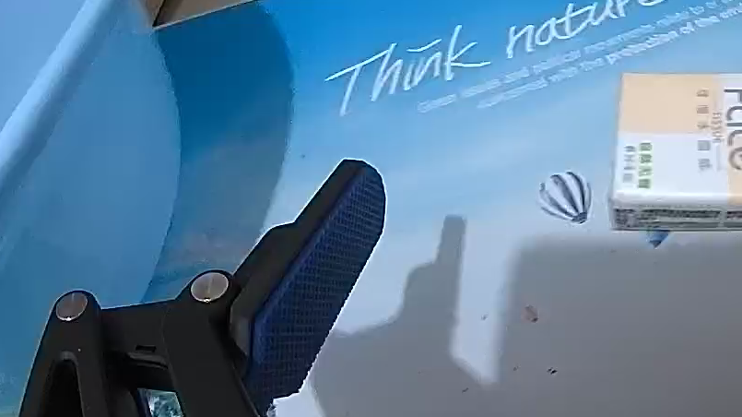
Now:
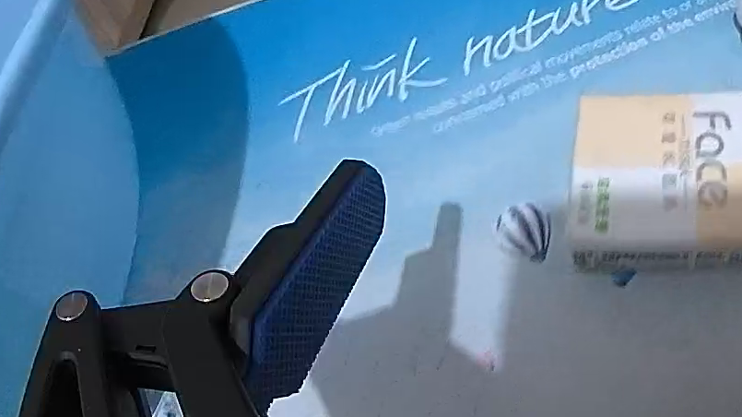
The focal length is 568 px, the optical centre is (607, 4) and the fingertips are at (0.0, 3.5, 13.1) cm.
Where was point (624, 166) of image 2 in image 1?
[664, 132]
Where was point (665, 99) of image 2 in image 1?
[699, 78]
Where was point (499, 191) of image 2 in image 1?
[541, 162]
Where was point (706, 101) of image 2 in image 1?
[735, 80]
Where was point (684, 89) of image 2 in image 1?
[714, 71]
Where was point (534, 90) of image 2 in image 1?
[574, 73]
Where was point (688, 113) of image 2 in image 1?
[719, 90]
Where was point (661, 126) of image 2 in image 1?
[695, 100]
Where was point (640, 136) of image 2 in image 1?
[677, 107]
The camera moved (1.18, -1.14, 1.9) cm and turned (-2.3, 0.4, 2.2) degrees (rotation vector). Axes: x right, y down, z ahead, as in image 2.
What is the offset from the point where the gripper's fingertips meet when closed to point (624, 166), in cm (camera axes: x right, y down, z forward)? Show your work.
Same point in image 1: (664, 132)
Lens distortion: small
Without the rotation = (664, 132) rotated by (2.3, -0.4, -2.2) degrees = (664, 106)
Shift in y = 106 − 166 = -60 px
Pixels from centre = 106 − 4 = 102 px
Depth = (focal length × move down − pixels from centre × move ahead) ÷ shift = (568 × (-1.14) − 102 × 1.9) ÷ (-60) = (-647.52 − 193.8) ÷ (-60) = -841.32 ÷ (-60) = 14.0 cm
Right of the camera = (x − centre x) × depth ÷ focal length = (624 − 607) × 14.0 ÷ 568 = 0.4 cm
Down from the camera = (y − centre y) × depth ÷ focal length = (166 − 4) × 14.0 ÷ 568 = 4.0 cm
From the fingertips = (right, down, depth) − fingertips = (0.4, 4.0, 14.0) − (0.0, 3.5, 13.1) = (0.4, 0.5, 0.9) cm
Between the fingers? maybe
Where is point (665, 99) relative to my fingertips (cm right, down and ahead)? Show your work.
Same point in image 1: (699, 78)
Lens distortion: small
Without the rotation = (699, 78) rotated by (2.3, -0.4, -2.2) degrees = (697, 51)
Shift in y = 51 − 99 = -48 px
Pixels from centre = 51 − 4 = 47 px
Depth = (focal length × move down − pixels from centre × move ahead) ÷ shift = (568 × (-1.14) − 47 × 1.9) ÷ (-48) = (-647.52 − 89.3) ÷ (-48) = -736.82 ÷ (-48) = 15.4 cm
Right of the camera = (x − centre x) × depth ÷ focal length = (665 − 607) × 15.4 ÷ 568 = 1.6 cm
Down from the camera = (y − centre y) × depth ÷ focal length = (99 − 4) × 15.4 ÷ 568 = 2.6 cm
From the fingertips = (right, down, depth) − fingertips = (1.6, 2.6, 15.4) − (0.0, 3.5, 13.1) = (1.6, -0.9, 2.3) cm
Between the fingers? no
